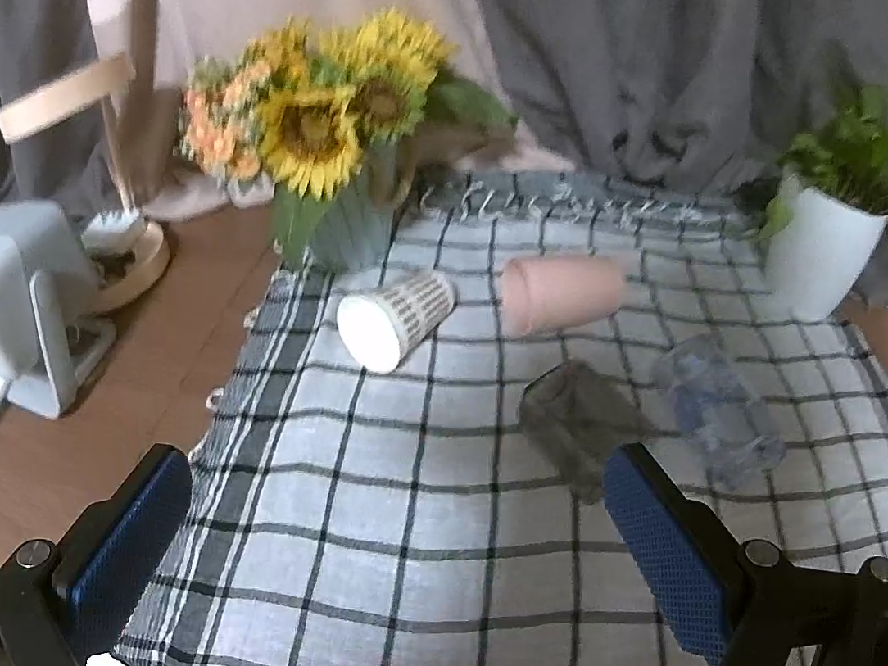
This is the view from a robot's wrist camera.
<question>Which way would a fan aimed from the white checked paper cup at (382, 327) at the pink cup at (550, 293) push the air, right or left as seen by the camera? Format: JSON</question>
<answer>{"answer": "right"}</answer>
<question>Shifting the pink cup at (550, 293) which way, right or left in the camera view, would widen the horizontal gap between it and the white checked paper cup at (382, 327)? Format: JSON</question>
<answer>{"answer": "right"}</answer>
